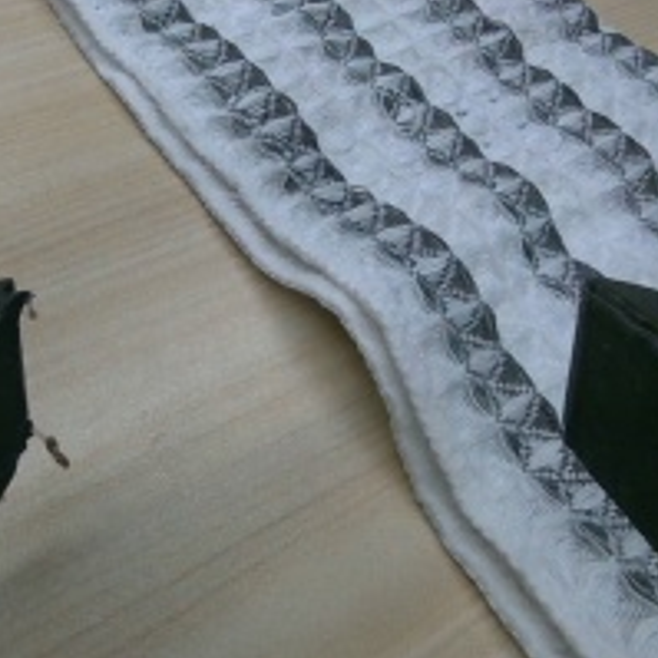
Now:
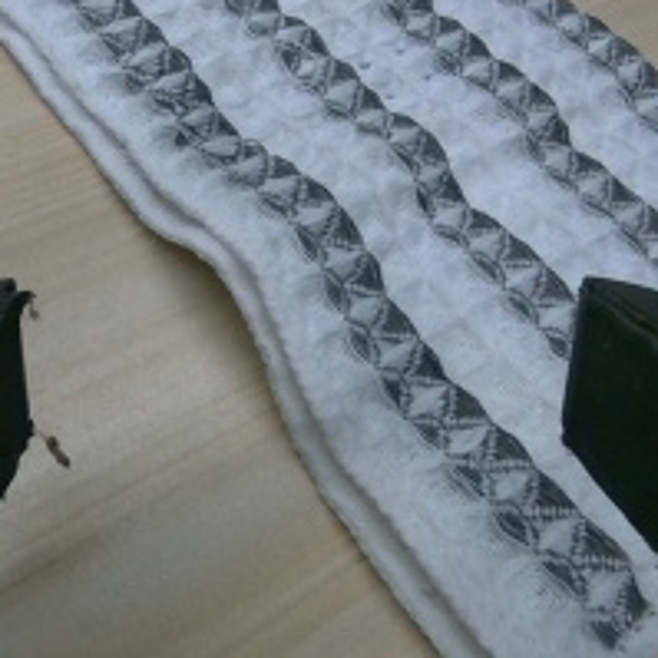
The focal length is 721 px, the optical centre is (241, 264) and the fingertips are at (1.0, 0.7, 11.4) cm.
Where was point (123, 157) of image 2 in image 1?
[234, 200]
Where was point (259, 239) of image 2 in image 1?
[382, 288]
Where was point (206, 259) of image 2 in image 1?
[328, 306]
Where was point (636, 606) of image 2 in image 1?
out of view
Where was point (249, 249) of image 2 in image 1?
[374, 298]
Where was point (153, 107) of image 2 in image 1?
[261, 151]
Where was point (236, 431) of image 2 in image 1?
[357, 480]
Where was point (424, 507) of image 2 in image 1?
[554, 563]
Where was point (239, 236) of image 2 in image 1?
[362, 285]
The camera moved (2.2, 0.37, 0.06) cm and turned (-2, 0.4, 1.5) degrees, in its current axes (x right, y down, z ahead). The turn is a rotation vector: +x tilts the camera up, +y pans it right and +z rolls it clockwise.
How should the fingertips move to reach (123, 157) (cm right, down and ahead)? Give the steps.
In image 1: (234, 200)
Lens distortion: small
Corrected for the turn = (234, 200) rotated by (2, -0.4, -1.5) degrees = (227, 175)
Disparity in x = 227 - 123 = 104 px
Pixels from centre = 227 - 241 = -14 px
Depth = (focal length · move right - pixels from centre · move ahead) / disparity = (721 · 2.2 - (-14) · 0.06) / 104 = (1586.2 - (-0.84)) / 104 = 1587.04 / 104 = 15.3 cm
Right of the camera = (x - centre x) · depth / focal length = (123 - 241) · 15.3 / 721 = -2.5 cm
Down from the camera = (y - centre y) · depth / focal length = (157 - 264) · 15.3 / 721 = -2.3 cm
From the fingertips = (right, down, depth) - fingertips = (-2.5, -2.3, 15.3) - (1.0, 0.7, 11.4) = (-3.5, -3.0, 3.9) cm
Is that point where the fingertips would close? no
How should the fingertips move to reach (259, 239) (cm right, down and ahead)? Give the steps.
In image 1: (382, 288)
Lens distortion: small
Corrected for the turn = (382, 288) rotated by (2, -0.4, -1.5) degrees = (377, 259)
Disparity in x = 377 - 259 = 118 px
Pixels from centre = 377 - 241 = 136 px
Depth = (focal length · move right - pixels from centre · move ahead) / disparity = (721 · 2.2 - 136 · 0.06) / 118 = (1586.2 - 8.16) / 118 = 1578.04 / 118 = 13.4 cm
Right of the camera = (x - centre x) · depth / focal length = (259 - 241) · 13.4 / 721 = 0.3 cm
Down from the camera = (y - centre y) · depth / focal length = (239 - 264) · 13.4 / 721 = -0.5 cm
From the fingertips = (right, down, depth) - fingertips = (0.3, -0.5, 13.4) - (1.0, 0.7, 11.4) = (-0.7, -1.2, 2.0) cm
Is that point where the fingertips would close? no
